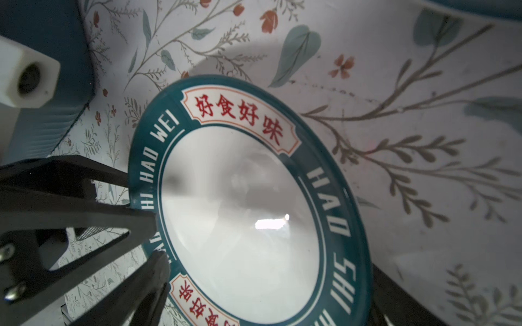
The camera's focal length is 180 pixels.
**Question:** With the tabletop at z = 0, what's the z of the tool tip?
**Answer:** 2.8 centimetres

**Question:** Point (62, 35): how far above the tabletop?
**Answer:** 2.8 centimetres

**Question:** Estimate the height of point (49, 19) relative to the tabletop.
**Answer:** 3.4 centimetres

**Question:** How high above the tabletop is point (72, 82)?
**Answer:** 2.6 centimetres

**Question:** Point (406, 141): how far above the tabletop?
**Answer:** 0.0 centimetres

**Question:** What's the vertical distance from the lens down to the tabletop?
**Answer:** 10.2 centimetres

